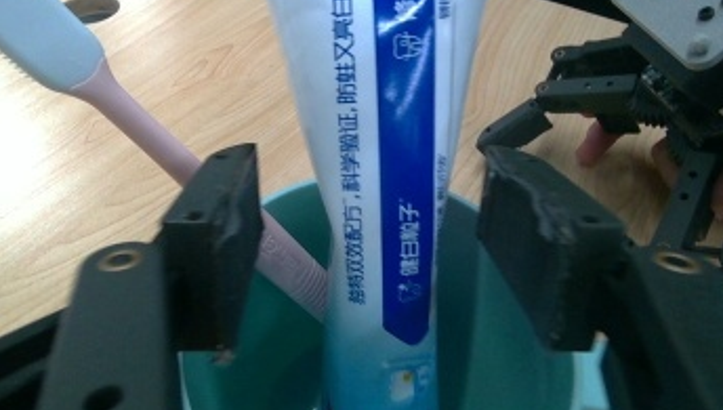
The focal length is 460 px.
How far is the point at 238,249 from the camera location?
3.23 inches

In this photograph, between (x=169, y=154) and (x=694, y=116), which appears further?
(x=694, y=116)

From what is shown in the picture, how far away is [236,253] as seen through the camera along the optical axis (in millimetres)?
81

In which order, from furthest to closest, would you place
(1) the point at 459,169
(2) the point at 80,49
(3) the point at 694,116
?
(1) the point at 459,169 → (3) the point at 694,116 → (2) the point at 80,49

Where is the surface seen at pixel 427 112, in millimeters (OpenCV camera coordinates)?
(12, -17, 82)

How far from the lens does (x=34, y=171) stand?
24.8 centimetres

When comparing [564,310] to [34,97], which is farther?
[34,97]

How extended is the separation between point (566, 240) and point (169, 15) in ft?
1.241

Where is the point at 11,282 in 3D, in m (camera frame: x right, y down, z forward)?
(-0.163, 0.036, 0.205)

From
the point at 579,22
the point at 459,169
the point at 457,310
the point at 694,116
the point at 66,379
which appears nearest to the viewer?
the point at 66,379

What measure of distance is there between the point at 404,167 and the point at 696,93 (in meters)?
0.159

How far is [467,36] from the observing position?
3.36 inches

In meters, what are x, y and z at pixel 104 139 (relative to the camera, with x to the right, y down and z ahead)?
(-0.155, -0.039, 0.267)

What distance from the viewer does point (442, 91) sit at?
0.270 feet

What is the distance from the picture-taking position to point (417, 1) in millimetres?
77

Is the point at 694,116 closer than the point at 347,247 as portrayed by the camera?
No

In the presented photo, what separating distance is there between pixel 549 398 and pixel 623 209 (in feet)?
0.649

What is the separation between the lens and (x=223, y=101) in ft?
0.974

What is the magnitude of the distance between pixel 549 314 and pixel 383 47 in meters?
0.055

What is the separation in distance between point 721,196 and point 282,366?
0.187 metres

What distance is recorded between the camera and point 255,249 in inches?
3.74

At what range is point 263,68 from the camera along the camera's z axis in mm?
324
